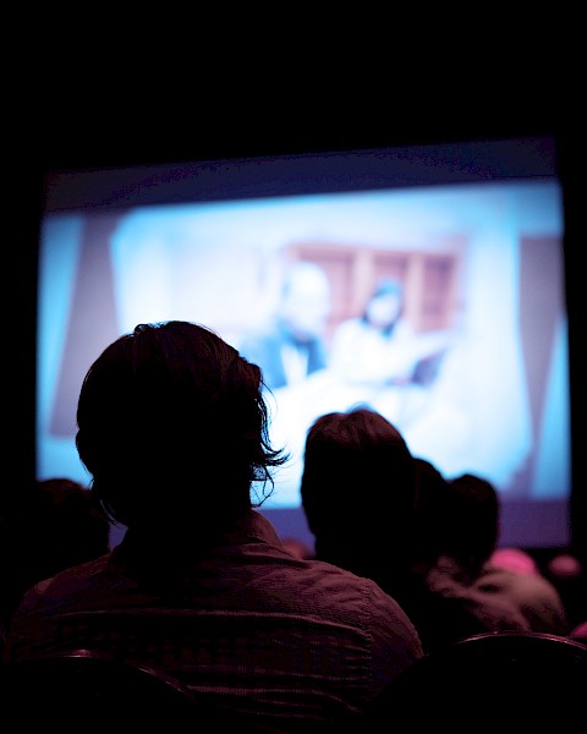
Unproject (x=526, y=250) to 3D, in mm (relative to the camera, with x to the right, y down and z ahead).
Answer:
(1308, -656, 4211)

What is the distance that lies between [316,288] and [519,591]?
268 cm

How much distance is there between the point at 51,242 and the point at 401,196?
2.15m

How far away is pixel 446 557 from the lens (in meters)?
1.75

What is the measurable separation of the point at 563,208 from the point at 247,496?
366 cm

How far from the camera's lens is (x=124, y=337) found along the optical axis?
111 centimetres

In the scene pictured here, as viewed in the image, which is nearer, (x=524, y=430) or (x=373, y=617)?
(x=373, y=617)

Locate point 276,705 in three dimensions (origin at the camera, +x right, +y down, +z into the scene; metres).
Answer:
(-0.02, 0.41, 0.91)

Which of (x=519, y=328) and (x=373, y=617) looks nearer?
(x=373, y=617)

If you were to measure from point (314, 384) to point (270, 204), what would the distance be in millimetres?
1112

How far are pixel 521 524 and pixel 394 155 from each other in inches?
87.7

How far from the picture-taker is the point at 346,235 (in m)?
4.32

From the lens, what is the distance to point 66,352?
14.9ft

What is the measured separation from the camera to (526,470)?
4.15 meters

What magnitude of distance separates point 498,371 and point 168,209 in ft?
7.08

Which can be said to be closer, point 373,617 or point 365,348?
point 373,617

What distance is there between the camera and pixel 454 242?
4.25 m

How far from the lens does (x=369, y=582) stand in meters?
0.99

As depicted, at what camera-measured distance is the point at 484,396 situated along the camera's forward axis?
13.6 ft

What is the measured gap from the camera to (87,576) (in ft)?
3.39

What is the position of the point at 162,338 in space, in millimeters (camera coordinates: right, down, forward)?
(-188, -41, 1071)
